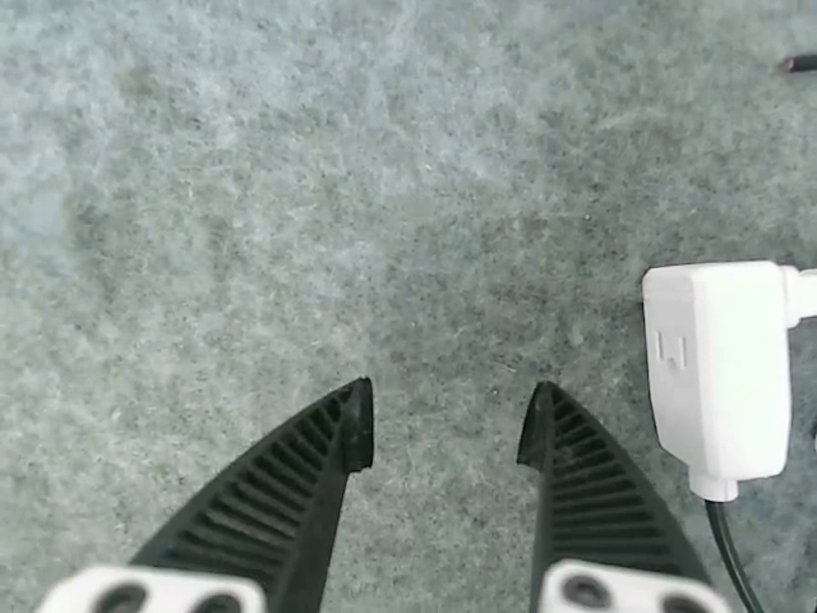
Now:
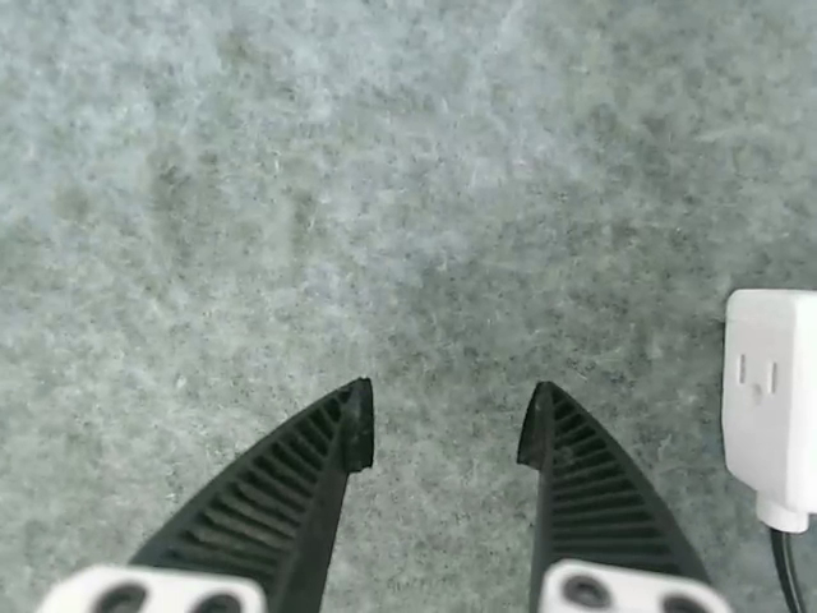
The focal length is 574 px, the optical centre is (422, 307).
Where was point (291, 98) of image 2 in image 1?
[198, 128]
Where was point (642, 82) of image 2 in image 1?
[536, 78]
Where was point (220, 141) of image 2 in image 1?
[133, 176]
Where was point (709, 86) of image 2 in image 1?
[602, 75]
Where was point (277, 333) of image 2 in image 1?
[208, 357]
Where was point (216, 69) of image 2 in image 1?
[120, 108]
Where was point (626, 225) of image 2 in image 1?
[536, 218]
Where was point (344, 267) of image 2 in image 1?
[266, 287]
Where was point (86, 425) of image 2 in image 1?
[30, 466]
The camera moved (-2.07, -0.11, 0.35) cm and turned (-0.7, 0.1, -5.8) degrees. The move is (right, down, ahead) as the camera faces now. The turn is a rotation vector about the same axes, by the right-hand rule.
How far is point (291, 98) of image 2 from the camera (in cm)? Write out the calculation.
In image 1: (198, 128)
Lens distortion: small
Without the rotation = (198, 128) rotated by (0.7, -0.1, 5.8) degrees = (216, 98)
Shift in x = 216 − 291 = -75 px
Pixels from centre = 216 − 422 = -206 px
Depth = (focal length × move right − pixels from centre × move ahead) ÷ shift = (574 × (-2.07) − (-206) × 0.35) ÷ (-75) = (-1188.18 − (-72.1)) ÷ (-75) = -1116.08 ÷ (-75) = 14.9 cm
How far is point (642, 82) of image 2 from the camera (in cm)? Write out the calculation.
In image 1: (536, 78)
Lens distortion: small
Without the rotation = (536, 78) rotated by (0.7, -0.1, 5.8) degrees = (559, 83)
Shift in x = 559 − 642 = -83 px
Pixels from centre = 559 − 422 = 137 px
Depth = (focal length × move right − pixels from centre × move ahead) ÷ shift = (574 × (-2.07) − 137 × 0.35) ÷ (-83) = (-1188.18 − 47.95) ÷ (-83) = -1236.13 ÷ (-83) = 14.9 cm
